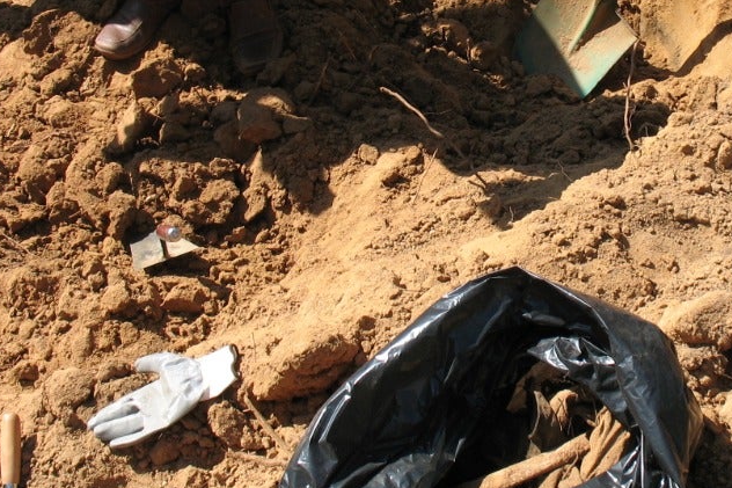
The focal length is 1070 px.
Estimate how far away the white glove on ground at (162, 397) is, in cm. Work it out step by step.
Edge pixels: (91, 433), (233, 347)
Physical size ≈ 36.9 cm
Size in pixels = sqrt((233 - 91)^2 + (433 - 347)^2) = 166 px
Distance = focal length * physical size / size in pixels = 1070 * 36.9 / 166 = 237.8 cm
